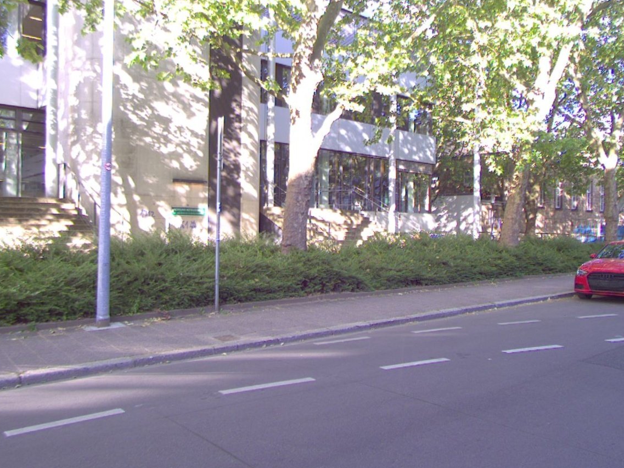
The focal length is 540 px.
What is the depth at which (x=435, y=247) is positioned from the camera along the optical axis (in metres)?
15.4

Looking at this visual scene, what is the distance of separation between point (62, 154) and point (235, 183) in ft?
18.7

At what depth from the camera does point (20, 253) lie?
8.57 meters

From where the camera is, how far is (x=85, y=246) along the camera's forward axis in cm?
941

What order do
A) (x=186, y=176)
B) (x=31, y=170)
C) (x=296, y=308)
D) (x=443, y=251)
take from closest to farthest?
(x=296, y=308)
(x=443, y=251)
(x=186, y=176)
(x=31, y=170)

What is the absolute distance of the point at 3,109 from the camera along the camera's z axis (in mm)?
19490

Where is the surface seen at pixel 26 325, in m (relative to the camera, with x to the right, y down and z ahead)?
(-3.93, 1.20, 7.35)

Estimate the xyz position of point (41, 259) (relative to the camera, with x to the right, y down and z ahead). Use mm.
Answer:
(-4400, 393, 8693)

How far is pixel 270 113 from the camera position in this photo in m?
21.3

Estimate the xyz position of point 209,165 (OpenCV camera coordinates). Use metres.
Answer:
(-3.51, -2.25, 18.47)

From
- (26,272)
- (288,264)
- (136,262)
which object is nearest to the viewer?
(26,272)

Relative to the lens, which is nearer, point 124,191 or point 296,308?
point 296,308

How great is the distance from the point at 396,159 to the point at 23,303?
89.7ft

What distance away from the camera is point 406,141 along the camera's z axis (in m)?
33.1

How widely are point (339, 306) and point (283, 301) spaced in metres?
1.06

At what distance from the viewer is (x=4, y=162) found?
1945 centimetres

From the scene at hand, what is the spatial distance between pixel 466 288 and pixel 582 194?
159 ft

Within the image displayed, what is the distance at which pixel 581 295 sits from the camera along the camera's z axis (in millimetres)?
13696

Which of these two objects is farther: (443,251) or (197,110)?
(197,110)

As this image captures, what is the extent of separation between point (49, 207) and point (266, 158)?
28.6 ft

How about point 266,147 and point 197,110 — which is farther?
point 266,147

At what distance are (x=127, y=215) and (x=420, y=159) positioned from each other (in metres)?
21.8

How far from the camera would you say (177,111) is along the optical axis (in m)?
17.6
